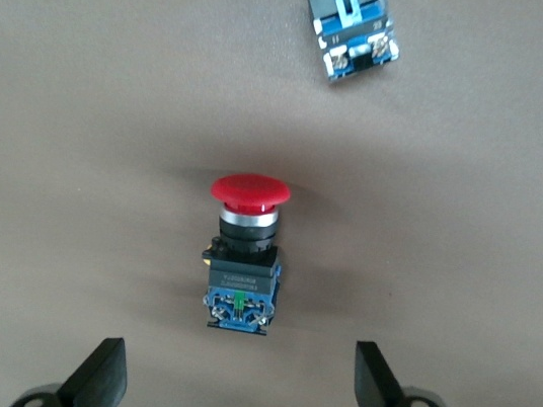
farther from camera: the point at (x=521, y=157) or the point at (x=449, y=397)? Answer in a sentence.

The point at (x=449, y=397) is further away.

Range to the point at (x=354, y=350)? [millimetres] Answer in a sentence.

Its depth is about 231 millimeters.

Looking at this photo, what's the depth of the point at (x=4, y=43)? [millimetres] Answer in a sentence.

The camera is 208 millimeters from the point at (x=4, y=43).

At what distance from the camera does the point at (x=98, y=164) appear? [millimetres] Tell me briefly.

Close to 219 millimeters.

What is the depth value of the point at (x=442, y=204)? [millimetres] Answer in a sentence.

It's roughly 203 millimeters from the lens.

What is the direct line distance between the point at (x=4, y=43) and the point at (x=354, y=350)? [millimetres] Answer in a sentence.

It's about 259 millimeters.

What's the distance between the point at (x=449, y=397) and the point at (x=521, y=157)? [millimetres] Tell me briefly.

Just about 145 millimeters.

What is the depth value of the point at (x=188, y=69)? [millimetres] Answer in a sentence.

I'd say 200 millimeters.

